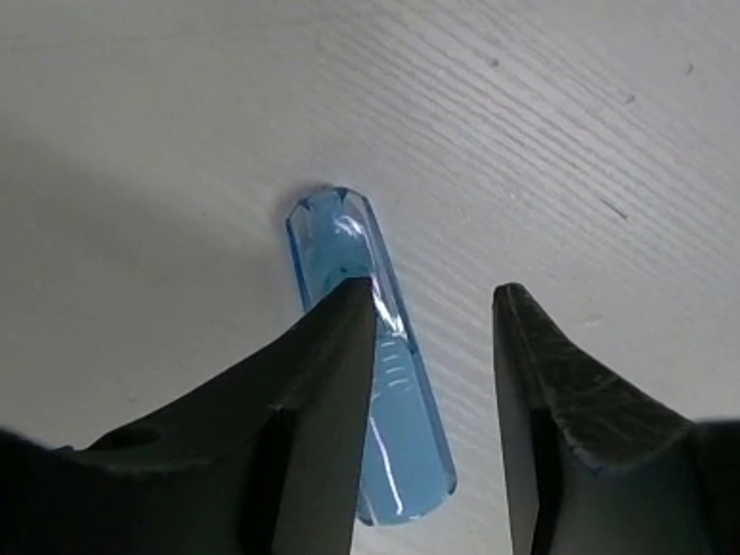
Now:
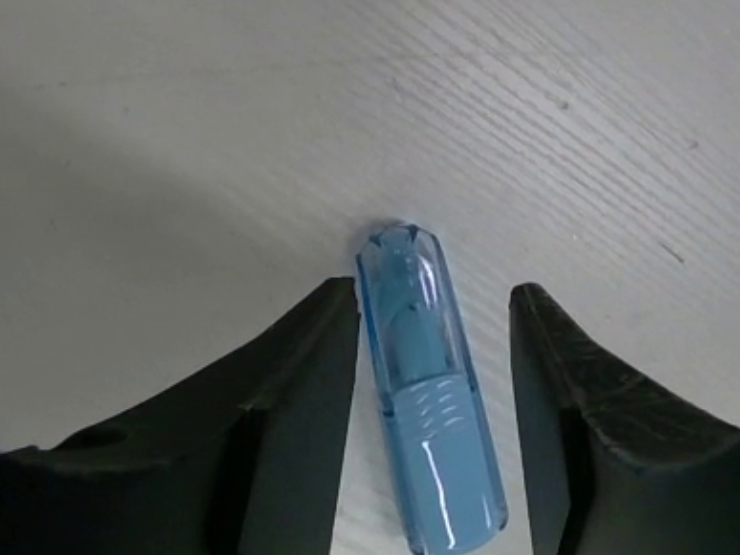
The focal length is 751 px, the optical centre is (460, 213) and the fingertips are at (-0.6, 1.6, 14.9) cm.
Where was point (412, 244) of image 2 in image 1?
[342, 206]
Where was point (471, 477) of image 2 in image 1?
[416, 441]
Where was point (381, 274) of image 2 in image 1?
[312, 238]
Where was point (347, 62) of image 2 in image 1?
[267, 25]
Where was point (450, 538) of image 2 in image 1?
[398, 504]
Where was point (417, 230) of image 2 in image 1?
[347, 192]
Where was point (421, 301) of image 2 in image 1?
[354, 263]
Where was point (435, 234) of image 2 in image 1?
[366, 196]
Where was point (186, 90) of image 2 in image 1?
[101, 59]
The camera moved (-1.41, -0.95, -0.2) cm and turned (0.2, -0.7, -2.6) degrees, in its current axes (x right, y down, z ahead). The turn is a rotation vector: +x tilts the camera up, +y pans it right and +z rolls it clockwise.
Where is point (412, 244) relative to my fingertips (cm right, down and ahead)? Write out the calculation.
In image 1: (342, 206)
Lens distortion: small
With the camera's turn undone = (342, 206) rotated by (-0.2, 0.7, 2.6) degrees = (352, 204)
Shift in x = 352 - 412 = -60 px
Pixels from centre = 352 - 460 = -108 px
Depth = (focal length * move right - pixels from centre * move ahead) / shift = (751 * (-1.41) - (-108) * (-0.2)) / (-60) = (-1058.91 - 21.6) / (-60) = -1080.51 / (-60) = 18.0 cm
Right of the camera = (x - centre x) * depth / focal length = (412 - 460) * 18.0 / 751 = -1.2 cm
Down from the camera = (y - centre y) * depth / focal length = (244 - 213) * 18.0 / 751 = 0.7 cm
Offset = (right, down, depth) - fingertips = (-1.2, 0.7, 18.0) - (-0.6, 1.6, 14.9) = (-0.6, -0.9, 3.1) cm
Between the fingers? no
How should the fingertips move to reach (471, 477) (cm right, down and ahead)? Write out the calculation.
In image 1: (416, 441)
Lens distortion: small
With the camera's turn undone = (416, 441) rotated by (-0.2, 0.7, 2.6) degrees = (415, 442)
Shift in x = 415 - 471 = -56 px
Pixels from centre = 415 - 460 = -45 px
Depth = (focal length * move right - pixels from centre * move ahead) / shift = (751 * (-1.41) - (-45) * (-0.2)) / (-56) = (-1058.91 - 9) / (-56) = -1067.91 / (-56) = 19.1 cm
Right of the camera = (x - centre x) * depth / focal length = (471 - 460) * 19.1 / 751 = 0.3 cm
Down from the camera = (y - centre y) * depth / focal length = (477 - 213) * 19.1 / 751 = 6.7 cm
Offset = (right, down, depth) - fingertips = (0.3, 6.7, 19.1) - (-0.6, 1.6, 14.9) = (0.9, 5.1, 4.2) cm
Between the fingers? no
